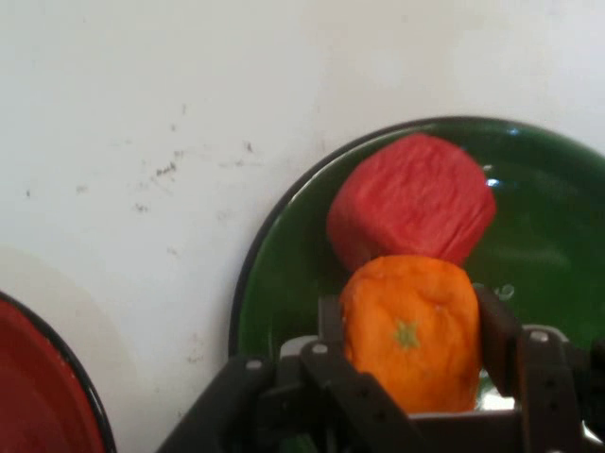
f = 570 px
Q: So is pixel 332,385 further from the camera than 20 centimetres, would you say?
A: No
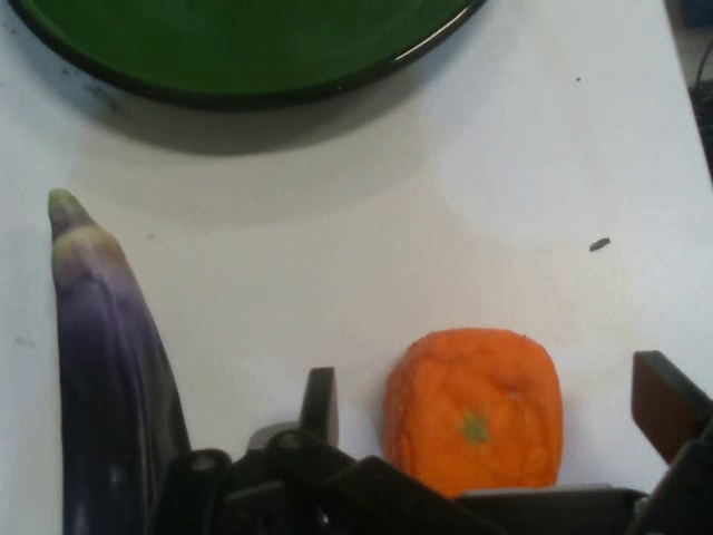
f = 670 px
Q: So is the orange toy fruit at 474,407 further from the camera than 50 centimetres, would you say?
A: No
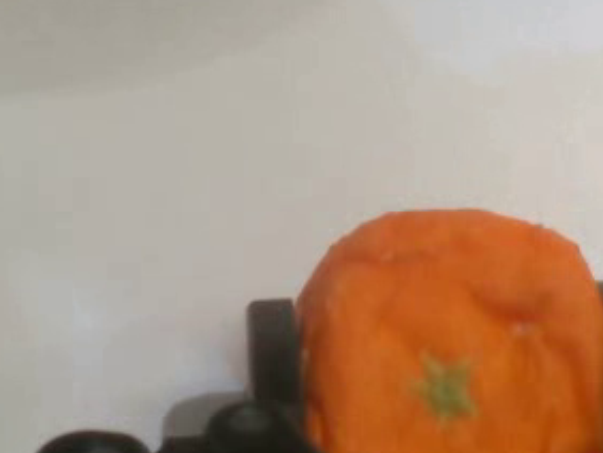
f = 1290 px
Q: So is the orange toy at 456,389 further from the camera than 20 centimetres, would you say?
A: No
